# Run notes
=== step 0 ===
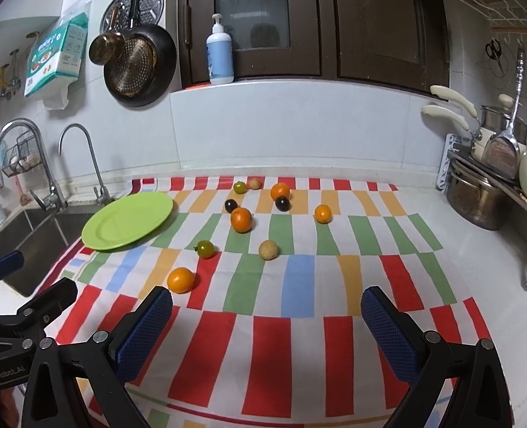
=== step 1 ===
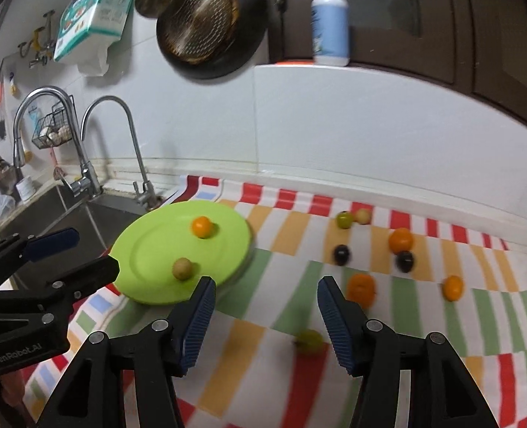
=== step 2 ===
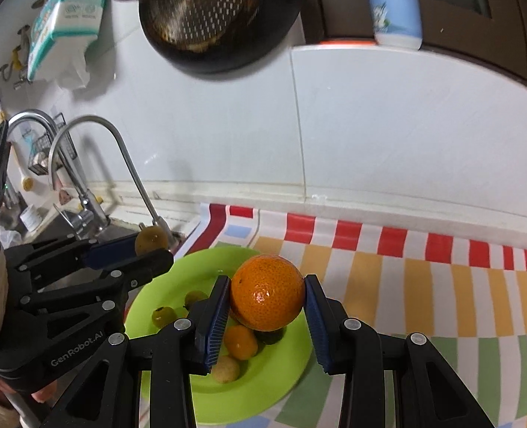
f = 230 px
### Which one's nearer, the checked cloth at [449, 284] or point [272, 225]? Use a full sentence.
Measured from the camera, the closer of the checked cloth at [449, 284] and point [272, 225] is the checked cloth at [449, 284].

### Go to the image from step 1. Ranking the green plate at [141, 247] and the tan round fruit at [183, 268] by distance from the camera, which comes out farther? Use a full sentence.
Looking at the green plate at [141, 247] and the tan round fruit at [183, 268], the one further back is the green plate.

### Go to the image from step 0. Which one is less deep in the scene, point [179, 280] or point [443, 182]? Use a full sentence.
Looking at point [179, 280] and point [443, 182], what sits nearer the lens is point [179, 280].

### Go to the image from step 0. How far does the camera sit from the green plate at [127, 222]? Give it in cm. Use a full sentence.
The depth of the green plate at [127, 222] is 43.3 cm.

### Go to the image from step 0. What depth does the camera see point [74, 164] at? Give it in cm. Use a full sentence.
The depth at point [74, 164] is 60.1 cm.

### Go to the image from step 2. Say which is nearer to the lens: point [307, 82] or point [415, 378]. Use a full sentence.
Of point [415, 378] and point [307, 82], the one nearer the lens is point [415, 378].

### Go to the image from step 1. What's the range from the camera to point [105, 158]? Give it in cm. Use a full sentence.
The depth of point [105, 158] is 59.8 cm.

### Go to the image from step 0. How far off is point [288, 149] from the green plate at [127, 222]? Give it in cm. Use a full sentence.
distance from the green plate at [127, 222] to point [288, 149] is roughly 40.8 cm

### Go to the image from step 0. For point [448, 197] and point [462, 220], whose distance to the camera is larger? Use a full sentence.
For point [448, 197] versus point [462, 220], the deeper object is point [448, 197].

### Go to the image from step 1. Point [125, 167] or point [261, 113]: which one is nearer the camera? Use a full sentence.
From the camera's viewpoint, the closer of point [125, 167] and point [261, 113] is point [261, 113].

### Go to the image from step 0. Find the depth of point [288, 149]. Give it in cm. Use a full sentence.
Point [288, 149] has a depth from the camera of 53.9 cm.

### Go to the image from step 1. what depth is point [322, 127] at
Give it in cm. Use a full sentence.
The range from the camera to point [322, 127] is 35.9 cm.

